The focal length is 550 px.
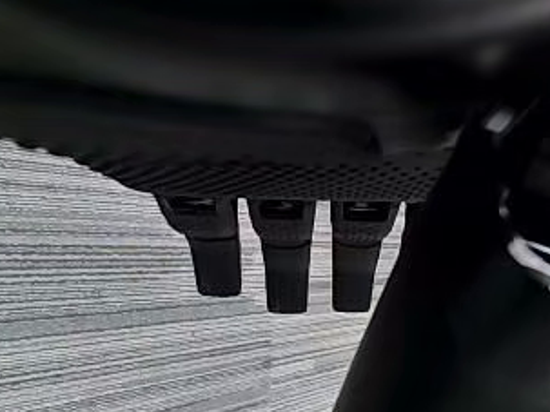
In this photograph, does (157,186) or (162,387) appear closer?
(157,186)

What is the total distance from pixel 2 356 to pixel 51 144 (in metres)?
0.596

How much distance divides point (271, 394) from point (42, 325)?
14.09 inches

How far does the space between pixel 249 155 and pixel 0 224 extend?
1.928 feet

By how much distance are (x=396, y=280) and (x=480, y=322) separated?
0.044ft

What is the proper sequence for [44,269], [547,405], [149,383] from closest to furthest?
1. [547,405]
2. [44,269]
3. [149,383]

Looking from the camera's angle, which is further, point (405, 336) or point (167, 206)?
point (167, 206)

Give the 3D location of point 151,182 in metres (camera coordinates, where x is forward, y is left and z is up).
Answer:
(0.100, 0.021, 0.003)

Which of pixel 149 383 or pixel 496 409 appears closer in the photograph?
pixel 496 409

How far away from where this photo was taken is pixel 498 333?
0.058 meters

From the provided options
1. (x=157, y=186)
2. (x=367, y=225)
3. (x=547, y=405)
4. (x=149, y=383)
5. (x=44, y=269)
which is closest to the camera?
(x=547, y=405)

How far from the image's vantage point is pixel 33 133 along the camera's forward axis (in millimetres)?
74

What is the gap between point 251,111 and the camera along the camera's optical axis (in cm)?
6.5

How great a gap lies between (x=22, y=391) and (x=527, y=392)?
645 mm

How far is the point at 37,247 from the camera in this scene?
0.621 metres

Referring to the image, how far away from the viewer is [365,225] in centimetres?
14.0

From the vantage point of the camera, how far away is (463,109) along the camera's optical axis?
0.063 meters

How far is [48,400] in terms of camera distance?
617mm

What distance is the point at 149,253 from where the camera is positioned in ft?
2.317

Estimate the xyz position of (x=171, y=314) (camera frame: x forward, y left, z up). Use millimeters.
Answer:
(720, 134, -143)

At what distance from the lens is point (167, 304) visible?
71.9 centimetres

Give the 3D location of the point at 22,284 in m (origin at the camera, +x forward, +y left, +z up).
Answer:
(0.609, 0.264, -0.086)

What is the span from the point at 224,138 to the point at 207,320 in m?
0.708
